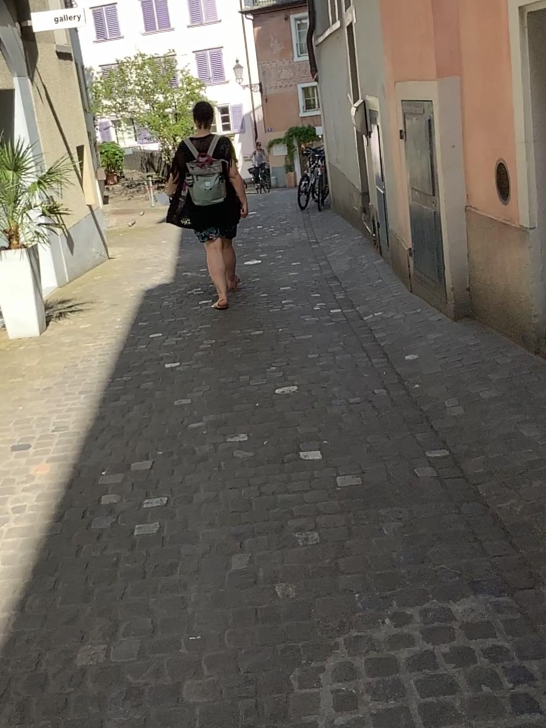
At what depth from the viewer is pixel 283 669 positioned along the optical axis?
88.5 inches

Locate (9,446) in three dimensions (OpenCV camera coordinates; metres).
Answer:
(-1.26, 0.40, 4.04)

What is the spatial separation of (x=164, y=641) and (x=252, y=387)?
225 centimetres

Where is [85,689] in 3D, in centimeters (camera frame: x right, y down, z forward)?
(-49, 84, 224)

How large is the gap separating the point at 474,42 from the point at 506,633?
315cm

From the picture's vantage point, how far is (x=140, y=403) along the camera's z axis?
448cm

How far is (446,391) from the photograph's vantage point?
417 centimetres

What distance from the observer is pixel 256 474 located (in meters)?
3.46

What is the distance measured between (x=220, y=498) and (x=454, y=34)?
291 centimetres

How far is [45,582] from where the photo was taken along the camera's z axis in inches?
109

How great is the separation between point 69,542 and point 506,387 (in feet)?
7.08

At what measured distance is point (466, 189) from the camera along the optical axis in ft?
15.9

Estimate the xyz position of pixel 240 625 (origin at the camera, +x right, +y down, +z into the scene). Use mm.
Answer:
(-94, 737, 2450)

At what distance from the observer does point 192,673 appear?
2.27m

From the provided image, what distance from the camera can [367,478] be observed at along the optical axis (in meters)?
3.33

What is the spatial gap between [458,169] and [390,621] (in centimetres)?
320

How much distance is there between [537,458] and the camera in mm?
3261
